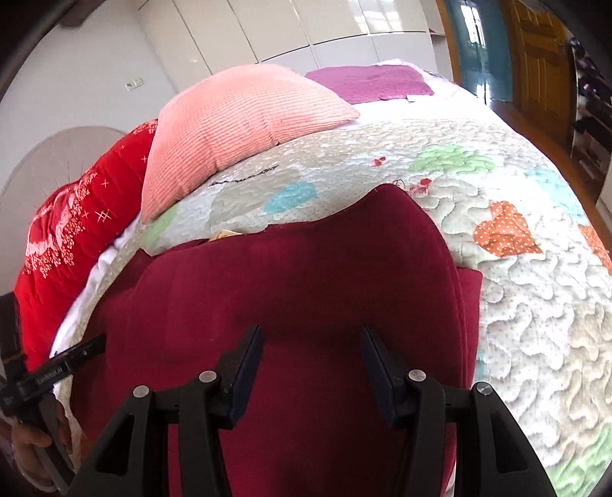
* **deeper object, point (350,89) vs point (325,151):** Point (350,89)
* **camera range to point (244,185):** 30.0 cm
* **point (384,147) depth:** 25.7 cm
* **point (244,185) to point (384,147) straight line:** 19.1 cm
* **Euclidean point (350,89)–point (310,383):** 58.5 cm
